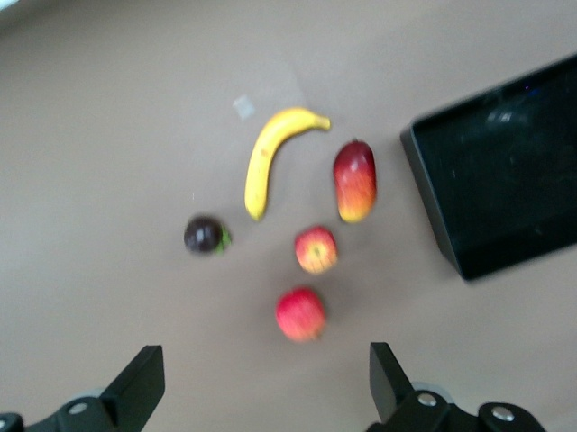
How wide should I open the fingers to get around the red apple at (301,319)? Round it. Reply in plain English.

Just about 0.08 meters.

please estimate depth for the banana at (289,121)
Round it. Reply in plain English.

0.51 meters from the camera.

